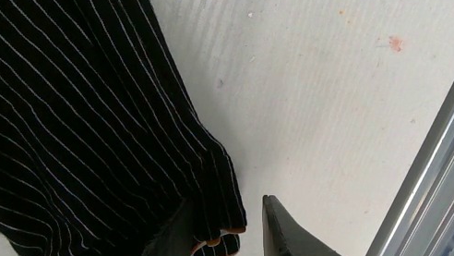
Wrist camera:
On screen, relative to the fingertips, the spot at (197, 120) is higher.
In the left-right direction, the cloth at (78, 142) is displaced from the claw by 5.0 centimetres left.
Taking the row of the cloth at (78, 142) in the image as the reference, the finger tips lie below it.
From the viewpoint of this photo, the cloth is 12.2 centimetres away.
